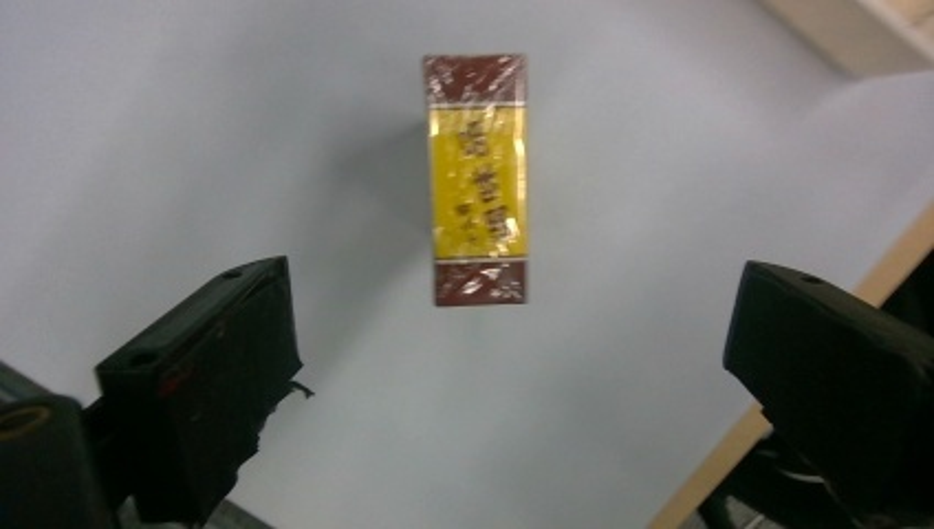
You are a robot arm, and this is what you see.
how long the box is?
A) 33 mm
B) 58 mm
B)
will need to grip the box, how wide is it
A) 47 mm
B) 10 mm
C) 22 mm
C)
